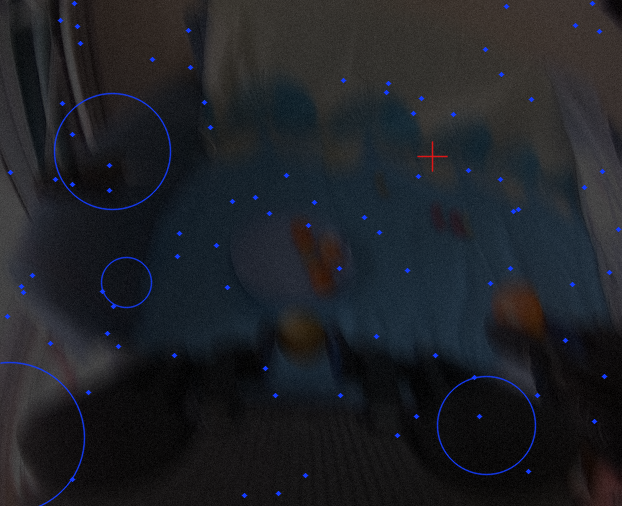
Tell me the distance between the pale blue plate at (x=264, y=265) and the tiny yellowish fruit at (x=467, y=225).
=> ~18.3 in.
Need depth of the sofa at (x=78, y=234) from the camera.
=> ~11.5 in.
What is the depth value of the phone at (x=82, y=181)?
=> ~12.8 in.
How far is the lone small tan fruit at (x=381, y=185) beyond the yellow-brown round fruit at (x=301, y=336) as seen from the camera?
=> ~20.1 in.
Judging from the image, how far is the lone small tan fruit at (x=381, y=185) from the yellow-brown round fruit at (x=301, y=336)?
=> ~22.8 in.
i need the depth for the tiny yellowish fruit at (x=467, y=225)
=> ~23.1 in.
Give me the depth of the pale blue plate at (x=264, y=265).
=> ~18.6 in.
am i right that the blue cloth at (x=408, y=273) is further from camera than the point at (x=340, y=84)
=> No.
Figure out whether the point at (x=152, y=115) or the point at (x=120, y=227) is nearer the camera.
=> The point at (x=120, y=227).
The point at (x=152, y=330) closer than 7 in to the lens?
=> No.
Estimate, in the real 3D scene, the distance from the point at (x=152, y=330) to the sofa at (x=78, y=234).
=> ~7.0 in.
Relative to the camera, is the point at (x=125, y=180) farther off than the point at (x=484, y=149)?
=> No.
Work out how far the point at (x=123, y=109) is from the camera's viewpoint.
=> ~33.3 in.
